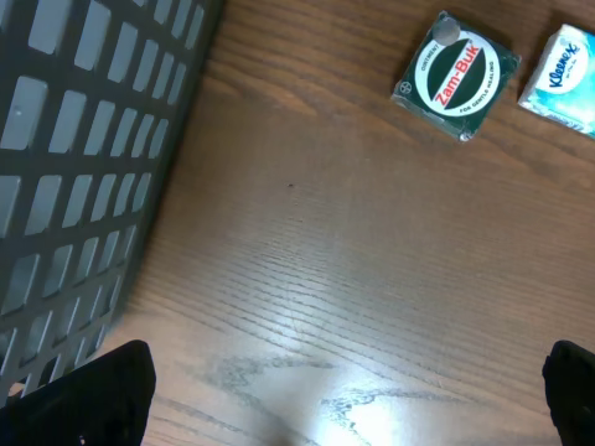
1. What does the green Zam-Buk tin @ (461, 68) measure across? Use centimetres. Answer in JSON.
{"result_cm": 6.0}
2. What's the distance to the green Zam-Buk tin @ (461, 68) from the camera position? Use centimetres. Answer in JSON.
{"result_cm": 26.3}
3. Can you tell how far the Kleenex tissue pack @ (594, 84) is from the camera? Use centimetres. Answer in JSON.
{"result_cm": 25.8}
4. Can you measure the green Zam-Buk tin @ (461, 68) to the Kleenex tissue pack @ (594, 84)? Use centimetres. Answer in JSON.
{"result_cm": 8.5}
